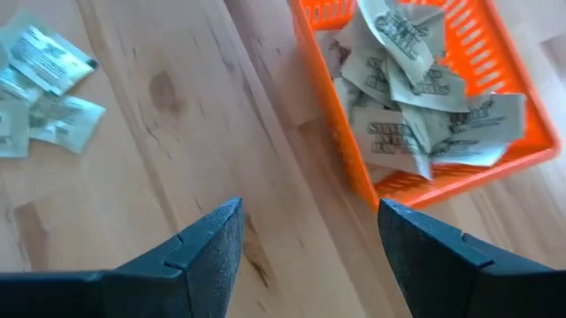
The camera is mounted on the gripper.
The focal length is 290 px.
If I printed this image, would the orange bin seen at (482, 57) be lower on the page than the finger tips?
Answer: No.
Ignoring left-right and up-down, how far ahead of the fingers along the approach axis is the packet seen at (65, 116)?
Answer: Only counting the approach direction, the packet seen at (65, 116) is forward of the fingertip plane by 9.1 cm.
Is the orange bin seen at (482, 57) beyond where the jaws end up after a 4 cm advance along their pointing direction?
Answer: yes
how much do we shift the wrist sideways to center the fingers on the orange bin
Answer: The left-right offset of the orange bin with respect to the end effector is 11.0 cm right.
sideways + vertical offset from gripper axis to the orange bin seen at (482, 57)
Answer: The alignment correction needed for the orange bin seen at (482, 57) in the end effector's frame is 11.0 cm right and 5.3 cm up.
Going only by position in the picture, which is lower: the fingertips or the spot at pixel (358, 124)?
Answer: The fingertips are lower in the picture.
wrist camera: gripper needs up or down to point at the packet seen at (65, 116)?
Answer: In my own camera frame, to point at the packet seen at (65, 116) I have to go up.
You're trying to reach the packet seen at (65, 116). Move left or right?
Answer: Relative to the gripper, the packet seen at (65, 116) is on the left.
